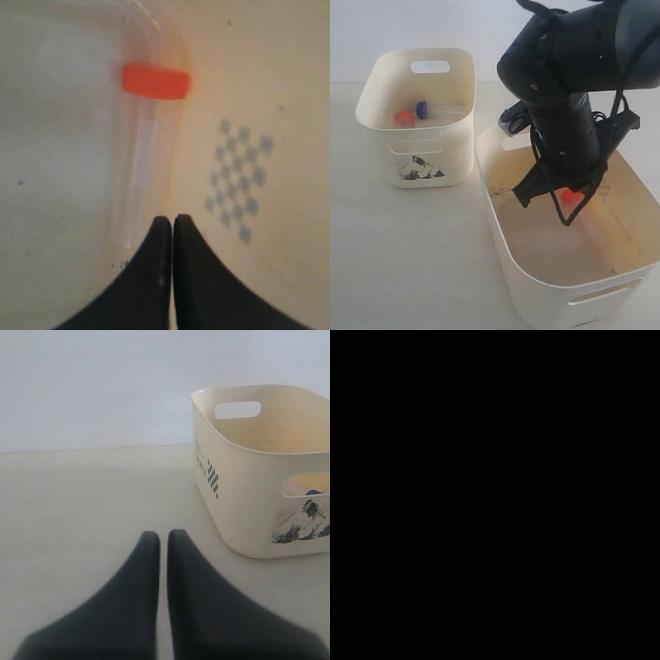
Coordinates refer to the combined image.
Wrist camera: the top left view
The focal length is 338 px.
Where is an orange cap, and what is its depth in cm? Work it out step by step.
Position in the image: (156, 80)
Edge pixels: (123, 74), (189, 90)
Size in the image = sqrt((189 - 123)^2 + (90 - 74)^2) = 68 px
Physical size: about 3.6 cm
Distance from the camera = focal length * physical size / size in the image = 338 * 3.6 / 68 = 17.9 cm
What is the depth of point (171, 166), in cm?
20.0
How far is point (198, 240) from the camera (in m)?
0.097
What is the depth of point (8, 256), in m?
0.182
